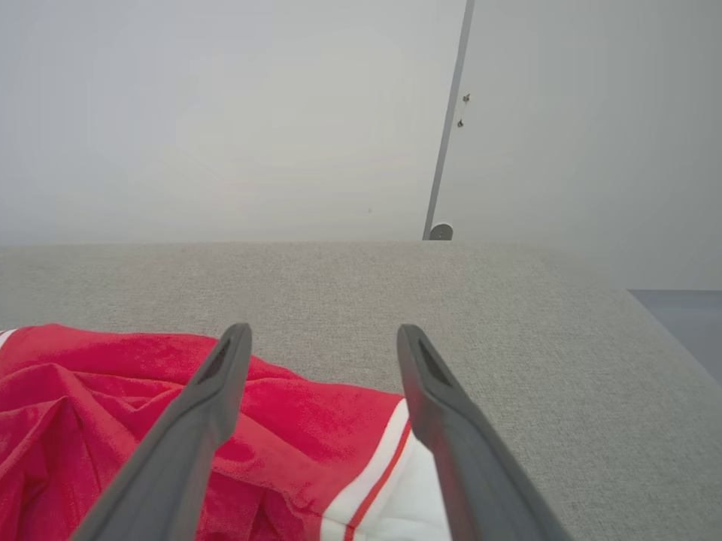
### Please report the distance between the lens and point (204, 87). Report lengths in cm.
48.0 centimeters.

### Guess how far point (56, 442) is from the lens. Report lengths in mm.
It's 176 millimeters away.

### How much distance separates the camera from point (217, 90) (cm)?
It's 48.4 centimeters away.

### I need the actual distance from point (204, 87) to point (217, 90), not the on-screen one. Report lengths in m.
It comes to 0.018 meters.

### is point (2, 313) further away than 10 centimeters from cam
yes

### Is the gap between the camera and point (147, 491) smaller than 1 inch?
no

